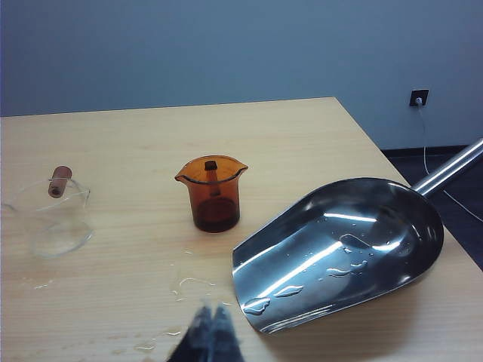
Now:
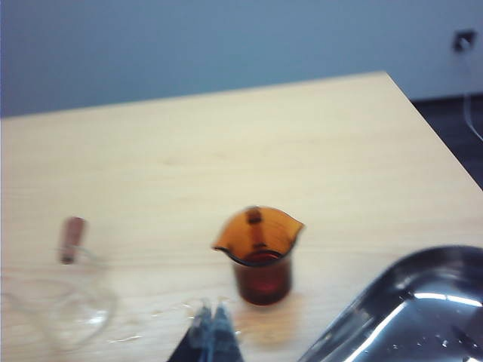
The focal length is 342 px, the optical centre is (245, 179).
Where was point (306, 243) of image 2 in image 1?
[254, 197]
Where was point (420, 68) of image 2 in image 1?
[383, 119]
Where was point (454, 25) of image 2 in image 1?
[411, 83]
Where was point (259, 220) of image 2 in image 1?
[214, 167]
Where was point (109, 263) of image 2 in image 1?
[90, 208]
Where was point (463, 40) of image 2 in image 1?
[419, 96]
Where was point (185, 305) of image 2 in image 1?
[150, 232]
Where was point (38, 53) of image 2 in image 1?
[33, 83]
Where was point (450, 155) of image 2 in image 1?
[375, 148]
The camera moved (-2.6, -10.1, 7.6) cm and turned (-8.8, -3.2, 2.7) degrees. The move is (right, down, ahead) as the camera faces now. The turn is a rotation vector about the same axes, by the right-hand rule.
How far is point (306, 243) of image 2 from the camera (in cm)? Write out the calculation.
In image 1: (254, 197)
Lens distortion: small
Corrected for the turn = (254, 197) rotated by (8.8, 3.2, -2.7) degrees = (273, 143)
Shift in y = 143 - 243 = -100 px
Pixels from centre = 143 - 179 = -36 px
Depth = (focal length · move down - pixels from centre · move ahead) / shift = (342 · (-10.1) - (-36) · 7.6) / (-100) = (-3454.2 - (-273.6)) / (-100) = -3180.6 / (-100) = 31.8 cm
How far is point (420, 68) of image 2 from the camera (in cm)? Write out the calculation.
In image 1: (383, 119)
Lens distortion: small
Corrected for the turn = (383, 119) rotated by (8.8, 3.2, -2.7) degrees = (408, 53)
Shift in y = 53 - 68 = -15 px
Pixels from centre = 53 - 179 = -126 px
Depth = (focal length · move down - pixels from centre · move ahead) / shift = (342 · (-10.1) - (-126) · 7.6) / (-15) = (-3454.2 - (-957.6)) / (-15) = -2496.6 / (-15) = 166.4 cm
